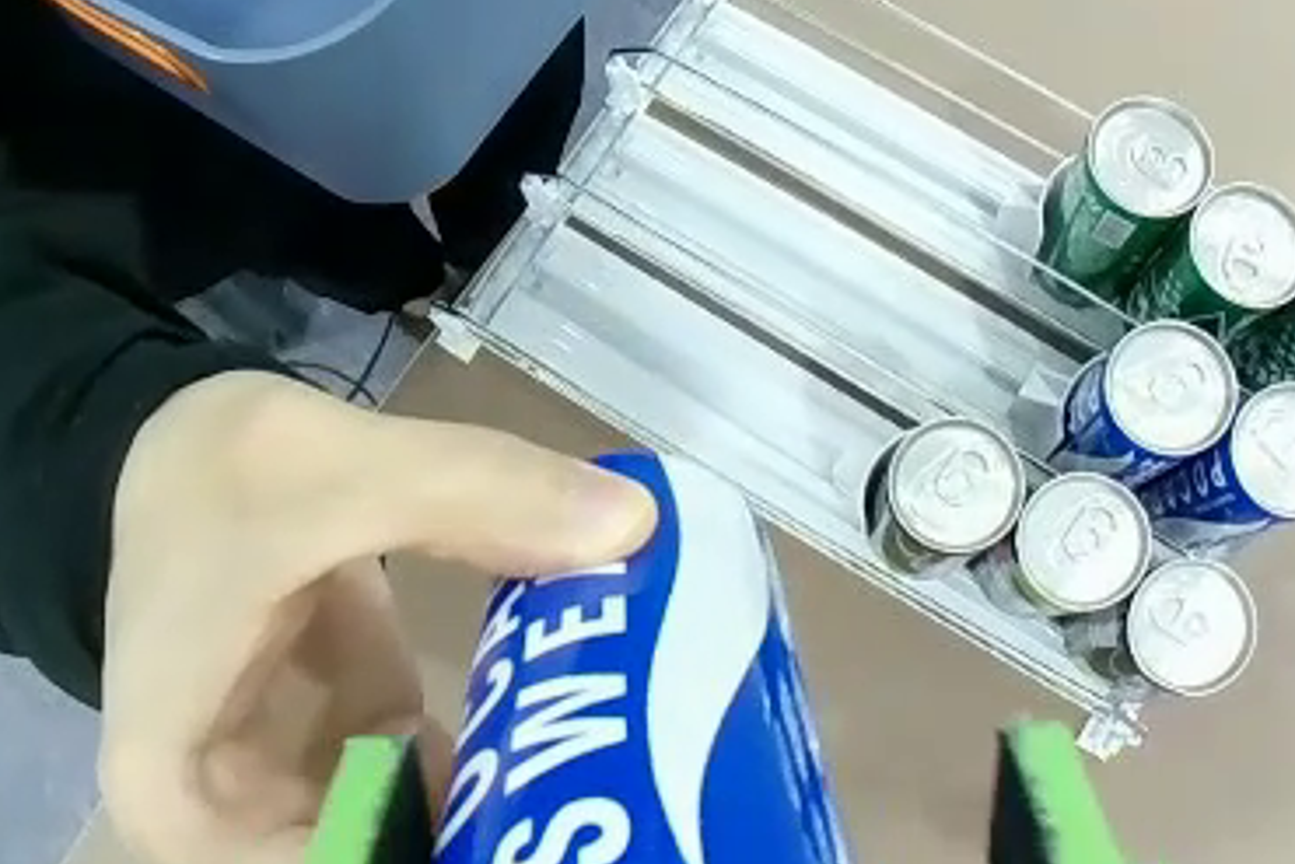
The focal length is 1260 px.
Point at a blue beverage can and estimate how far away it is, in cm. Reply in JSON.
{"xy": [1149, 404], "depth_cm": 44.8}
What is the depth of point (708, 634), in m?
0.155
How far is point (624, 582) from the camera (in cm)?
16.8
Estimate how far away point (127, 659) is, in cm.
19.4
